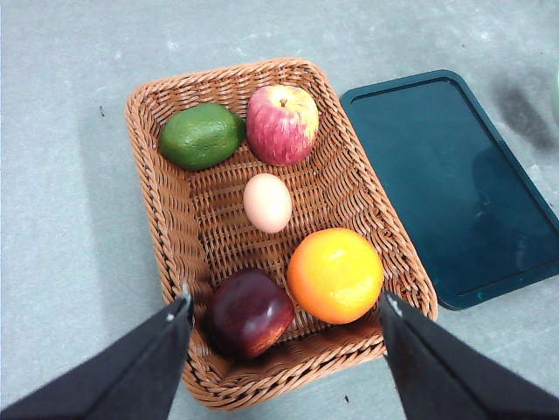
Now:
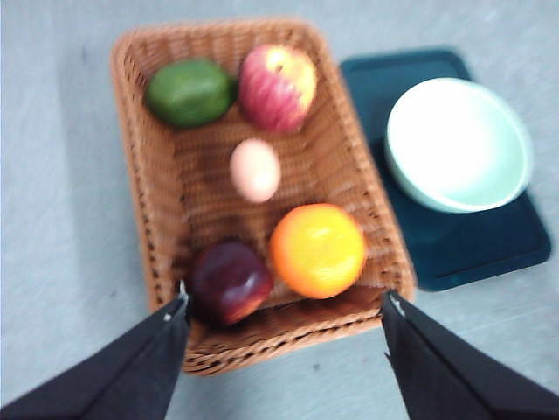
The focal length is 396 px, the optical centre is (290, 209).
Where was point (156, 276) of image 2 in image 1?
hidden
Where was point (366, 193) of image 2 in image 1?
[379, 213]
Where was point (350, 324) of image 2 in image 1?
[376, 345]
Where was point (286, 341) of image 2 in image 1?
[311, 368]
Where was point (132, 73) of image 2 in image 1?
[146, 123]
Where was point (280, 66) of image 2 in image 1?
[285, 99]
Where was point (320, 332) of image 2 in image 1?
[346, 357]
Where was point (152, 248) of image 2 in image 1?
[173, 284]
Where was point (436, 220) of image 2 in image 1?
[454, 237]
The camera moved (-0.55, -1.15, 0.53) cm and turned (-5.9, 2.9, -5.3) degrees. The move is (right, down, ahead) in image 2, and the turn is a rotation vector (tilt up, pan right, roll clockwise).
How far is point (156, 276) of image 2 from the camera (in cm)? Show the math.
In image 1: hidden, so can't triangulate
Estimated depth ≈ 28.6 cm
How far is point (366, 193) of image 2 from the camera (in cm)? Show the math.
In image 1: (379, 213)
Lens distortion: small
With the camera's turn undone = (379, 213) rotated by (5.9, -2.9, 5.3) degrees = (360, 180)
Shift in y = 180 - 193 = -13 px
Pixels from centre = 180 - 209 = -29 px
Depth = (focal length × move down - pixels from centre × move ahead) / shift = (396 × (-1.15) - (-29) × 0.53) / (-13) = (-455.4 - (-15.37)) / (-13) = -440.03 / (-13) = 33.8 cm
